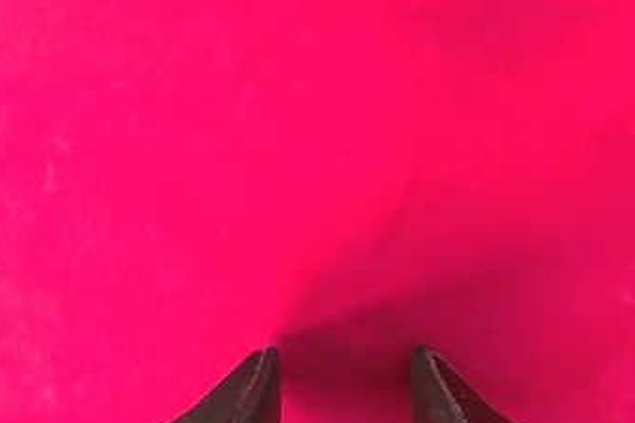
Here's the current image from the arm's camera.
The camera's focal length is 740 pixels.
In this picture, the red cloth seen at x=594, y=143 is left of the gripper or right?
I'd say right.
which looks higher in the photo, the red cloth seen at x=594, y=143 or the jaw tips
The red cloth seen at x=594, y=143 is higher in the photo.
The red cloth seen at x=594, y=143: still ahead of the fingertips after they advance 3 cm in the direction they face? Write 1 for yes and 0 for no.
0
